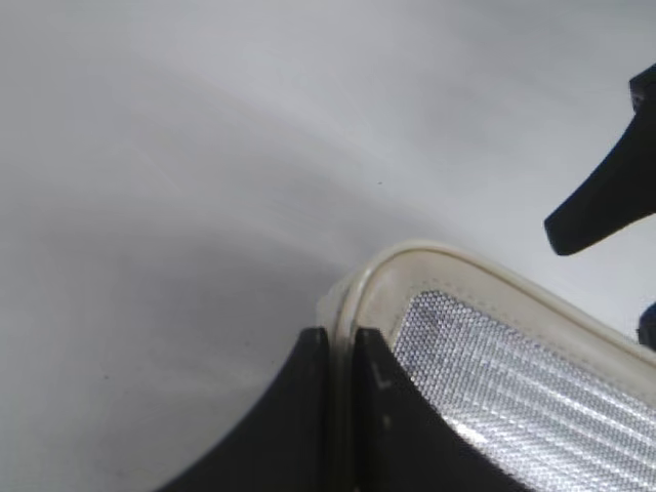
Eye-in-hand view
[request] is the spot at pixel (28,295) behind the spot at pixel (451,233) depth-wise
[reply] nope
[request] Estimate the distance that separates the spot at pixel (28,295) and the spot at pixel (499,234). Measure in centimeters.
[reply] 24.8
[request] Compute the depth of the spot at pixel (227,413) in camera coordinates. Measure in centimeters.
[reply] 21.9
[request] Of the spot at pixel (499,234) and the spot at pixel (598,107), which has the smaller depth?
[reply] spot at pixel (499,234)
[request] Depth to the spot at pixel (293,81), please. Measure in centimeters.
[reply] 32.4
